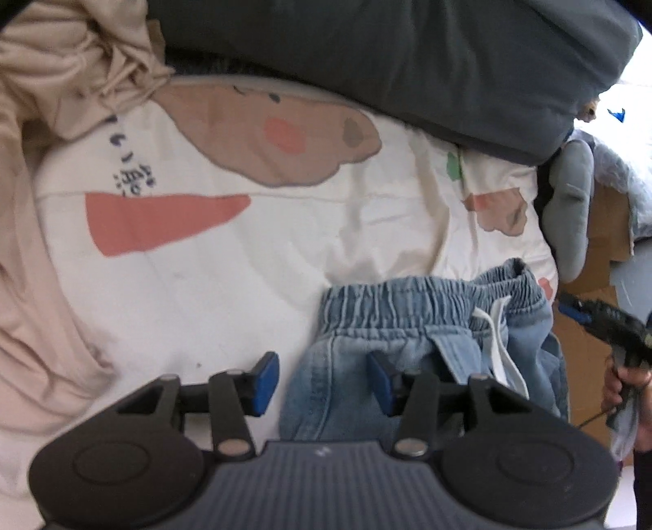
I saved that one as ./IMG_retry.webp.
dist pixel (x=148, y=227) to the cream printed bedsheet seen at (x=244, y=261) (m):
0.05
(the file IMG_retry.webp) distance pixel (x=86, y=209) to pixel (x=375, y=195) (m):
0.18
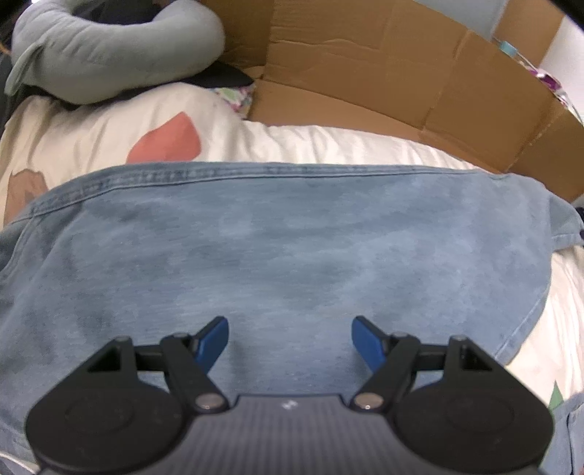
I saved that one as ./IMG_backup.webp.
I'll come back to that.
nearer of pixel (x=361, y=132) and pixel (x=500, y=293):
pixel (x=500, y=293)
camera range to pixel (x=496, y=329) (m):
0.19
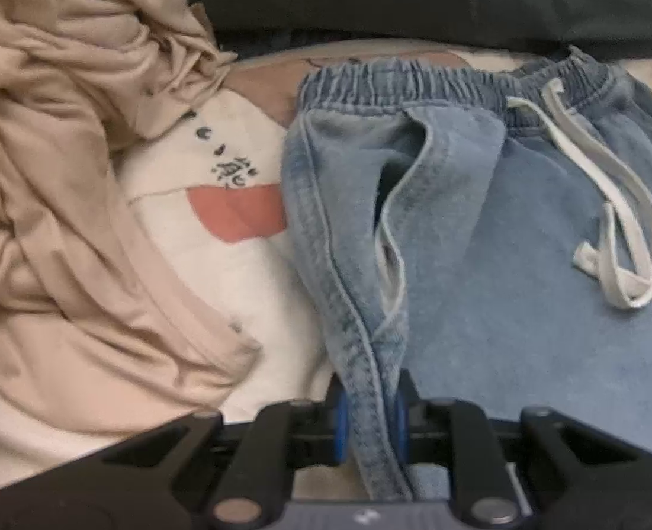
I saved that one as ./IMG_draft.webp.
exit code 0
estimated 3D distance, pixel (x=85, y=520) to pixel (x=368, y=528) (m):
0.04
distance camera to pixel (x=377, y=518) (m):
0.06
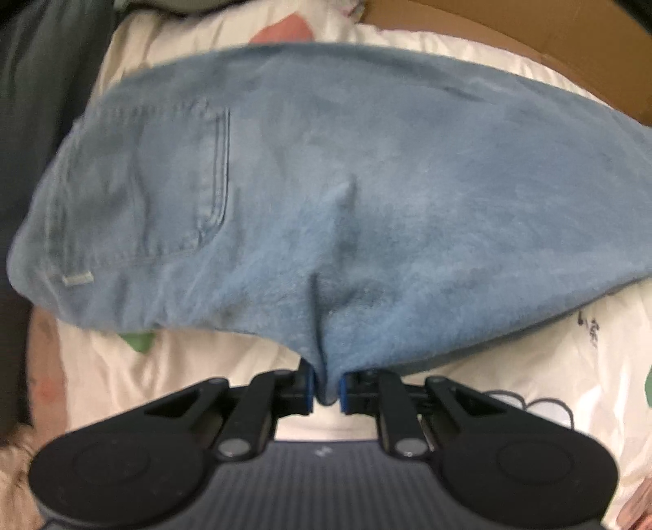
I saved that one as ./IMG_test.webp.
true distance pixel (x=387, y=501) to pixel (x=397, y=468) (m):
0.01
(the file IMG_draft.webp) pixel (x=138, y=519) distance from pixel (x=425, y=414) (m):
0.07
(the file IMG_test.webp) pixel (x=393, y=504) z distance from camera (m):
0.04
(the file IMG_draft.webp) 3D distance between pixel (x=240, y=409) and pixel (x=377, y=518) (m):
0.10
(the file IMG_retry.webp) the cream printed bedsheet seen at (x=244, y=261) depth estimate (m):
0.15
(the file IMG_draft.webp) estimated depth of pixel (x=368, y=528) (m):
0.05
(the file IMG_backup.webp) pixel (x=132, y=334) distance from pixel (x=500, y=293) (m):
0.32
